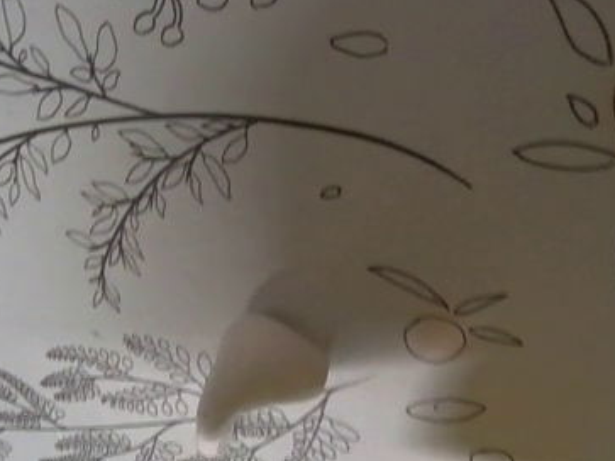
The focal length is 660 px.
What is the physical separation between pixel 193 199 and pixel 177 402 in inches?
1.56

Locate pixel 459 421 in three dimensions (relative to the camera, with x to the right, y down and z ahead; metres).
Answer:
(0.023, 0.028, 0.098)

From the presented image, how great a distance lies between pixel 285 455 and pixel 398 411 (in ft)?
0.077

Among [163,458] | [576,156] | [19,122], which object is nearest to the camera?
[576,156]

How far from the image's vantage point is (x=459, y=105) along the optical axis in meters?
0.080

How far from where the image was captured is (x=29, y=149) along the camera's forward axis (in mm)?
102

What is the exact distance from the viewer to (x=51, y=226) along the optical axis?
0.348ft

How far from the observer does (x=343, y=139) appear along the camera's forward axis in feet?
0.283

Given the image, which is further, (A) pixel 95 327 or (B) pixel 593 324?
(A) pixel 95 327

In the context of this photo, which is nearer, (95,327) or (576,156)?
(576,156)

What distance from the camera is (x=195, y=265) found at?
3.97 inches

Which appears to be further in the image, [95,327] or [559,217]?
[95,327]

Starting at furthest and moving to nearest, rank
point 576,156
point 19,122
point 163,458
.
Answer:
point 163,458, point 19,122, point 576,156

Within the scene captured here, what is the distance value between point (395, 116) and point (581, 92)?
0.069ft

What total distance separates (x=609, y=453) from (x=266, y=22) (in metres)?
0.075

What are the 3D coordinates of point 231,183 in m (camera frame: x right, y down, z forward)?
(-0.011, -0.007, 0.093)

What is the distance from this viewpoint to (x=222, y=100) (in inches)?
3.49

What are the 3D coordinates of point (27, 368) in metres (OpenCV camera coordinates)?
(-0.053, 0.026, 0.122)

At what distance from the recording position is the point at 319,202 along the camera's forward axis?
0.091 meters

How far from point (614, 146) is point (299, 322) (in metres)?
0.049

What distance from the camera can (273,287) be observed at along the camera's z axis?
3.87 inches

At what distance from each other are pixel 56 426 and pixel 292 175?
0.247 ft

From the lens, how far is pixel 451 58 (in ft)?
0.257
